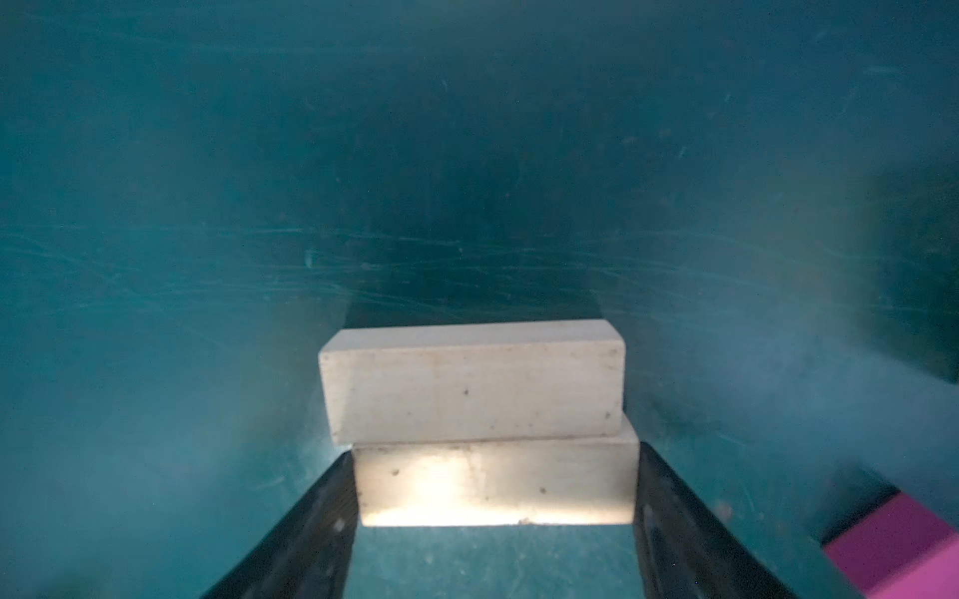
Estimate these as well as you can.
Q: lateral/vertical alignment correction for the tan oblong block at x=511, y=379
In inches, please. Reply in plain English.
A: Slide 0.3 inches to the right and 1.2 inches up.
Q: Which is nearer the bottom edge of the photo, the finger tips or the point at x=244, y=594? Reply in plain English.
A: The point at x=244, y=594 is nearer the bottom of the photo than the finger tips.
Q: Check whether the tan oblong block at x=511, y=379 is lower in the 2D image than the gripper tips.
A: No.
